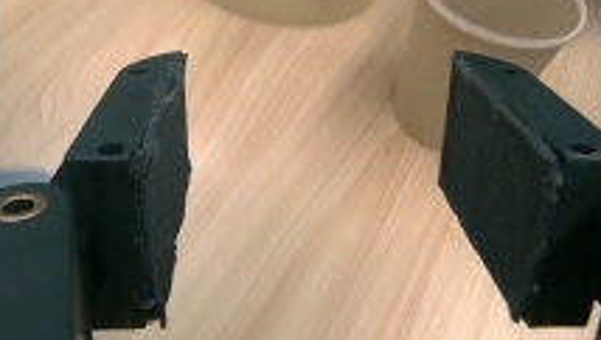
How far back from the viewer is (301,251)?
10.45 inches

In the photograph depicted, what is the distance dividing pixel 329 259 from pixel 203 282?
5.4 centimetres

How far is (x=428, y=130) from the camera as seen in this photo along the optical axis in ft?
1.00

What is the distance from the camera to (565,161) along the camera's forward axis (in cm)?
7.8

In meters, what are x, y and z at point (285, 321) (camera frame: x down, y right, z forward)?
(0.059, -0.006, 0.245)

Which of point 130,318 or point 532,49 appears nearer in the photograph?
point 130,318

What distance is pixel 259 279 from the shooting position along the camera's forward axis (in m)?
0.26

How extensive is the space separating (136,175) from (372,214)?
21.1cm

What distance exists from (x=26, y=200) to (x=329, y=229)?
0.21 metres

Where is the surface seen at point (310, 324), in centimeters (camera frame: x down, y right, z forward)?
(6.1, 0.4, 24.7)

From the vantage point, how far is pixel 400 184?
29.7 centimetres

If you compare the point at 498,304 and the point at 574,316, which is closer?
the point at 574,316

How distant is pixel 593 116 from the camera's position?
1.141ft

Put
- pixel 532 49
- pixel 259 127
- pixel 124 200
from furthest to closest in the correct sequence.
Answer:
1. pixel 259 127
2. pixel 532 49
3. pixel 124 200

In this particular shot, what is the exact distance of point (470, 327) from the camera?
0.26m

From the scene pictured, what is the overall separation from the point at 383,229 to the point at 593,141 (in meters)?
0.20

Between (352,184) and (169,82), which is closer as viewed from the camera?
(169,82)

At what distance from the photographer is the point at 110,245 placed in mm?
83

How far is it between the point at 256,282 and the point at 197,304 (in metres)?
0.03

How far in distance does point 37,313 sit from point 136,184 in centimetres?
2.4

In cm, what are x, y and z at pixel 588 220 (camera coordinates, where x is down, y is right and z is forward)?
(0.6, 3.8, 8.2)

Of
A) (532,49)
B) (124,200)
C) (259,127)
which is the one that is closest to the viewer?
(124,200)

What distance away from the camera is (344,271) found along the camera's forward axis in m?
0.26
